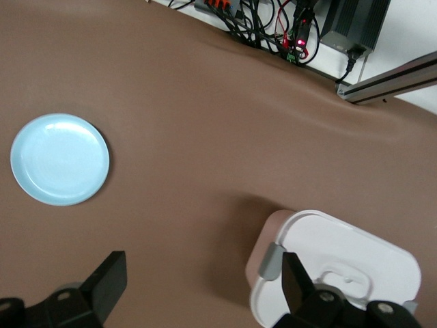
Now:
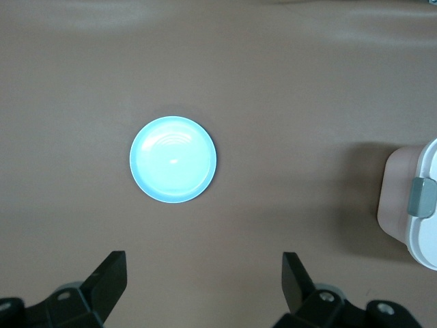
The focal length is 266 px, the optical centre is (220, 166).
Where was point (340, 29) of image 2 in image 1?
[261, 88]
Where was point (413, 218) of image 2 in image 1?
[260, 278]
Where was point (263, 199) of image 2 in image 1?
[145, 223]
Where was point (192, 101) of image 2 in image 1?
[102, 108]
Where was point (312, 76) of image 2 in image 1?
[224, 121]
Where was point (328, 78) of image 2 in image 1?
[238, 128]
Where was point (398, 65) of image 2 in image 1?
[300, 136]
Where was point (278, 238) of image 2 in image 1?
[149, 264]
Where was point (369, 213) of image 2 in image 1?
[240, 261]
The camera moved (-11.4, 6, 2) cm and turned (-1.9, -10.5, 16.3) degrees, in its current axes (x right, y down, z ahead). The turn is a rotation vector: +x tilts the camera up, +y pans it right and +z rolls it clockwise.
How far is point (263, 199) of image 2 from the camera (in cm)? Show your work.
Match in image 1: (145, 223)
Lens distortion: small
With the camera's turn undone = (145, 223) rotated by (1.9, 10.5, -16.3) degrees = (212, 224)
Shift in x = 212 - 263 = -51 px
Pixels from centre = 212 - 220 = -8 px
Depth = (focal length * move right - pixels from centre * move ahead) / shift = (266 * (-11.4) - (-8) * 2) / (-51) = (-3032.4 - (-16)) / (-51) = -3016.4 / (-51) = 59.1 cm
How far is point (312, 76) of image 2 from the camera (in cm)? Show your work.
Match in image 1: (224, 121)
Lens distortion: small
With the camera's turn undone = (224, 121) rotated by (1.9, 10.5, -16.3) degrees = (258, 105)
Shift in x = 258 - 312 = -54 px
Pixels from centre = 258 - 220 = 38 px
Depth = (focal length * move right - pixels from centre * move ahead) / shift = (266 * (-11.4) - 38 * 2) / (-54) = (-3032.4 - 76) / (-54) = -3108.4 / (-54) = 57.6 cm
